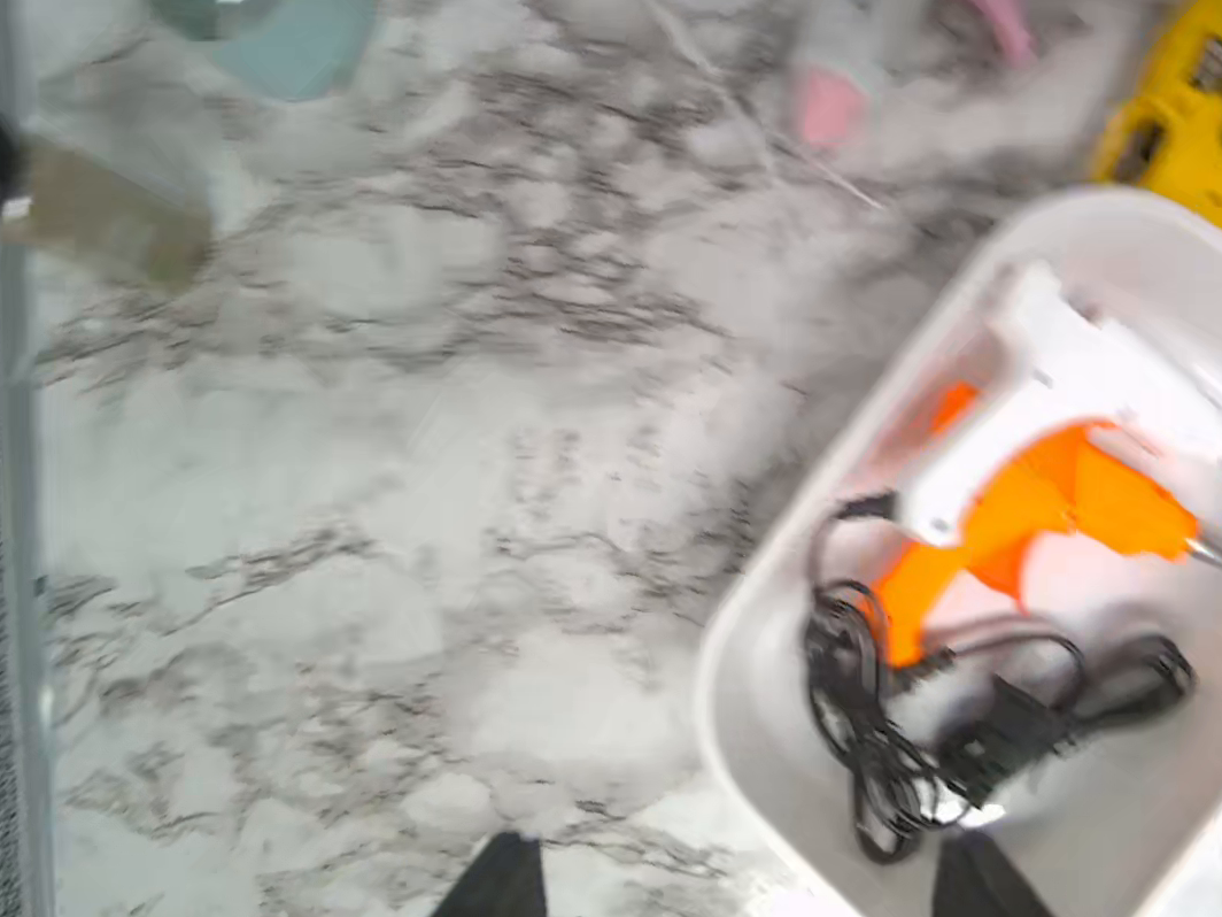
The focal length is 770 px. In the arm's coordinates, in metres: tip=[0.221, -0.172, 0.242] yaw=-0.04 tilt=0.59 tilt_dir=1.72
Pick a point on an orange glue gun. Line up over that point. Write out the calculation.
Orange glue gun: at (1028, 517)
Going straight down, the gripper lands at: (794, 624)
Offset right in the image ≈ 0.089 m
Offset up in the image ≈ 0.042 m
Image right, in the arm's axes = (cos(yaw), sin(yaw)) = (cos(-0.04), sin(-0.04)) = (0.999, -0.040)
Image up, in the arm's axes = (-sin(yaw), cos(yaw)) = (0.040, 0.999)
Move = offset right × image right + offset up × image up = 0.089 × (0.999, -0.040) + 0.042 × (0.040, 0.999) = (0.091, 0.038) m
Target = tip + move = (0.221, -0.172) + (0.091, 0.038) = (0.312, -0.134) m
Length of the move = √(0.091² + 0.038²) = 0.099 m
Already lined up (within 0.02 m)? 0.099 ≥ 0.02, so no
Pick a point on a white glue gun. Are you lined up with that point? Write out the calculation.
White glue gun: at (1088, 397)
Going straight down, the gripper lands at: (794, 624)
Offset right in the image ≈ 0.109 m
Offset up in the image ≈ 0.082 m
Image right, in the arm's axes = (cos(yaw), sin(yaw)) = (cos(-0.04), sin(-0.04)) = (0.999, -0.040)
Image up, in the arm's axes = (-sin(yaw), cos(yaw)) = (0.040, 0.999)
Move = offset right × image right + offset up × image up = 0.109 × (0.999, -0.040) + 0.082 × (0.040, 0.999) = (0.112, 0.078) m
Target = tip + move = (0.221, -0.172) + (0.112, 0.078) = (0.333, -0.094) m
Length of the move = √(0.112² + 0.078²) = 0.136 m
Lined up (within 0.02 m)? 0.136 ≥ 0.02, so no
